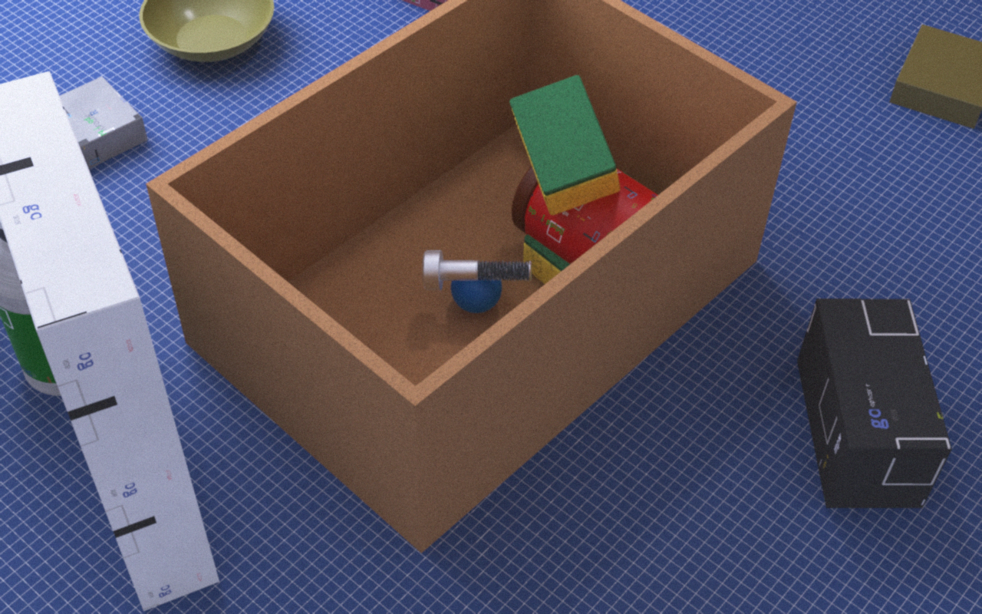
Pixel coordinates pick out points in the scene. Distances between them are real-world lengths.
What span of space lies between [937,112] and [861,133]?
0.075 m

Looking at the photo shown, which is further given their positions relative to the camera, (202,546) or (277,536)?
(277,536)

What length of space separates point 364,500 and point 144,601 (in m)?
0.161

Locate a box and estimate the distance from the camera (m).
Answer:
[871, 404], 0.901 m

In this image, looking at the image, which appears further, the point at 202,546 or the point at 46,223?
the point at 202,546

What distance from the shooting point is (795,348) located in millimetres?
1028

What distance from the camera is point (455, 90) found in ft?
3.553

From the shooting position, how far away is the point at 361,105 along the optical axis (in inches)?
39.45

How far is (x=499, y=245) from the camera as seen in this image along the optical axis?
1.088 meters

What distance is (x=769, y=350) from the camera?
102.7cm

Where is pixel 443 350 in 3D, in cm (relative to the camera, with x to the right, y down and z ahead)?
(-3.7, 3.3, 101.7)

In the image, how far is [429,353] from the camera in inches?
39.95

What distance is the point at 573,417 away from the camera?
0.977m

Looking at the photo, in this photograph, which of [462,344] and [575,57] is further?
[575,57]

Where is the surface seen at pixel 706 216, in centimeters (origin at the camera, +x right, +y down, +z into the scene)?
(15.4, -6.4, 95.2)

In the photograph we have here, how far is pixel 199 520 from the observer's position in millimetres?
829

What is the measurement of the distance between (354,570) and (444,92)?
0.396m

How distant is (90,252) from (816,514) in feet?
1.733

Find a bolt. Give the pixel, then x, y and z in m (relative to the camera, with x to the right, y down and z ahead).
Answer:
[469,270], at (-0.016, -0.027, 1.000)
